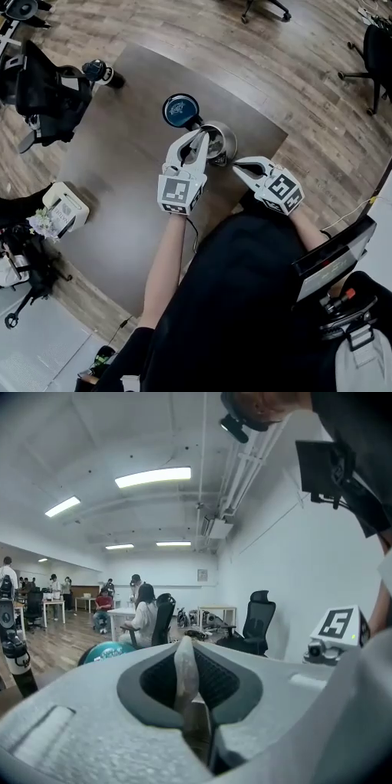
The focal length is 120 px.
farther target (the surface at 268,500, the surface at 122,557):
the surface at 122,557
the surface at 147,552 or the surface at 279,613 farther away:
the surface at 147,552
depth reading for the surface at 263,626:
4 feet
